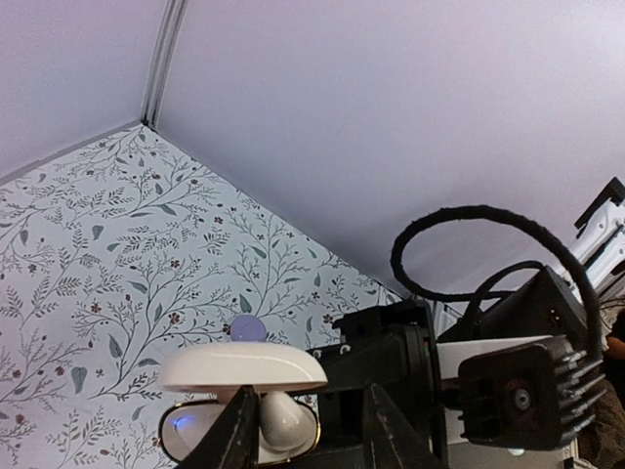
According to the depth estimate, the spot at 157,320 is thirty-nine centimetres from the camera.
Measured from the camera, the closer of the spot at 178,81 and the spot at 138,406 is the spot at 138,406.
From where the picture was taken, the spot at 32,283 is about thirty-three centimetres away.
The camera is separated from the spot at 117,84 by fifty-six centimetres.
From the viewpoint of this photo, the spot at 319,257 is sixty-one centimetres away.
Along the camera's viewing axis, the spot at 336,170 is sixty-one centimetres out.
